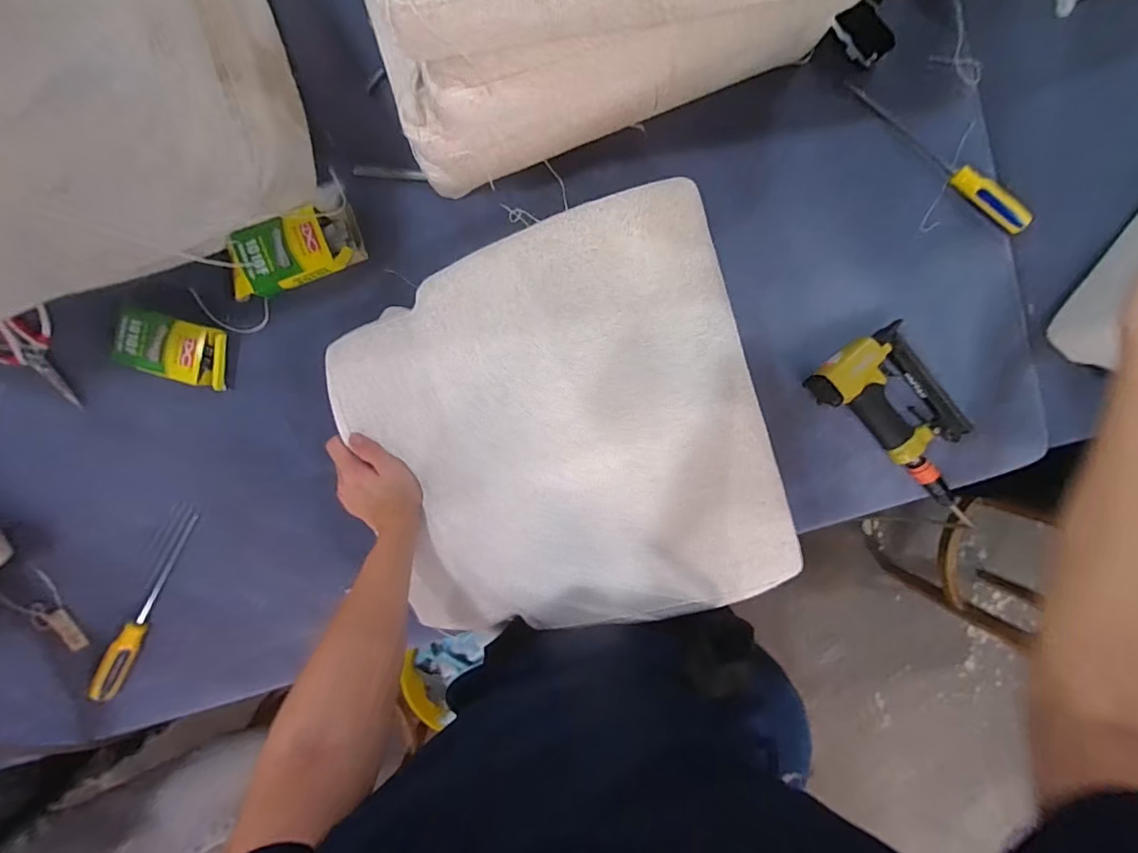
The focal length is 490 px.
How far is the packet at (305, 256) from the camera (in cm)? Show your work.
Opposite edges: (232, 273), (358, 228)
True size ≈ 16.9 cm
Size in the image = √((358 − 232)² + (273 − 228)²) = 134 px
Depth = focal length × true size / size in the image = 490 × 16.9 / 134 = 61.8 cm
